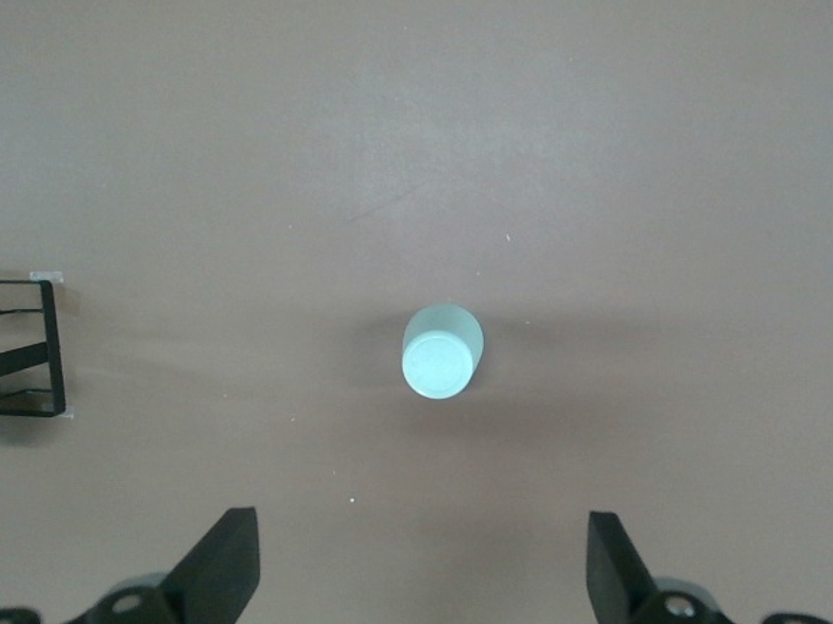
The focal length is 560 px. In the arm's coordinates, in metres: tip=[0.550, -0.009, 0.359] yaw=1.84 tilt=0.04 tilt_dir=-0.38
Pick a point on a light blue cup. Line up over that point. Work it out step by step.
Light blue cup: at (443, 340)
Spot straight below the gripper: (456, 345)
Gap right in the image ~ -0.010 m
Gap up in the image ~ 0.004 m
Image right, in the arm's axes = (cos(yaw), sin(yaw)) = (cos(1.84), sin(1.84)) = (-0.266, 0.964)
Image up, in the arm's axes = (-sin(yaw), cos(yaw)) = (-0.964, -0.266)
Move = gap right * image right + gap up * image up = -0.010 * (-0.266, 0.964) + 0.004 * (-0.964, -0.266) = (-0.001, -0.011) m
Goal = tip + move = (0.550, -0.009) + (-0.001, -0.011) = (0.549, -0.020) m
Distance to move = sqrt((-0.001)**2 + (-0.011)**2) = 0.011 m
Lined up to begin with (within 0.02 m)? 0.011 < 0.02, so yes
